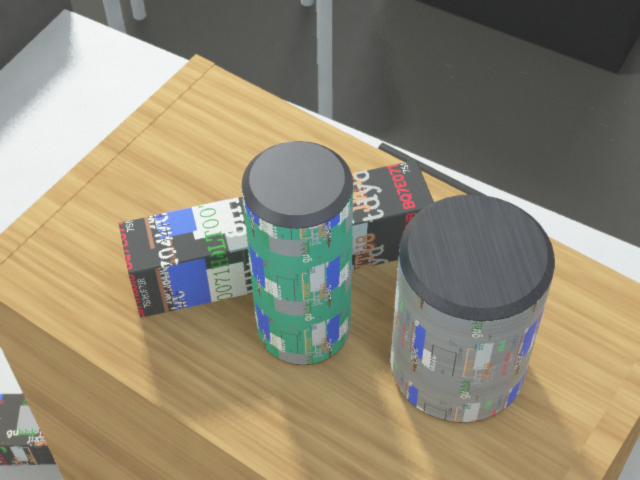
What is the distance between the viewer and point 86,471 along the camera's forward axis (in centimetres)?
80.5

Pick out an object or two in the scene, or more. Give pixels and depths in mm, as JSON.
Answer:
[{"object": "can", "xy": [468, 305], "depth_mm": 498}]

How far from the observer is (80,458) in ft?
2.58

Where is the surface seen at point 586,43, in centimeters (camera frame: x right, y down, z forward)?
(56.5, -41.6, 231.2)

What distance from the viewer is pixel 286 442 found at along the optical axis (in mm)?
579

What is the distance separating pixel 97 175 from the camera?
69.1cm

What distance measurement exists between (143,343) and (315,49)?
6.029 ft

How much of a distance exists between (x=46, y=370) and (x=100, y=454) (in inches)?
3.70

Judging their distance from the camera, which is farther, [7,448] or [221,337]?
[7,448]

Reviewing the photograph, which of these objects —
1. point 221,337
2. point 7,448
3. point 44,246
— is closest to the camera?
point 221,337

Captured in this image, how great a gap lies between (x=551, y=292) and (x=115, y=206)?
0.27m

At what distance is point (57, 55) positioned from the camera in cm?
118.4

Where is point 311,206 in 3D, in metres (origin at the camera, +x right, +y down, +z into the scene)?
(-0.004, -0.015, 0.503)

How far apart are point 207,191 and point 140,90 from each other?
0.50m

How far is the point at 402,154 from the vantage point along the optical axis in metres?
0.76

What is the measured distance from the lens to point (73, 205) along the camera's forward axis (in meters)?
0.68

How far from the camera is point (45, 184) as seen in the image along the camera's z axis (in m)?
1.08

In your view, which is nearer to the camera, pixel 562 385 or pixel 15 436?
pixel 562 385
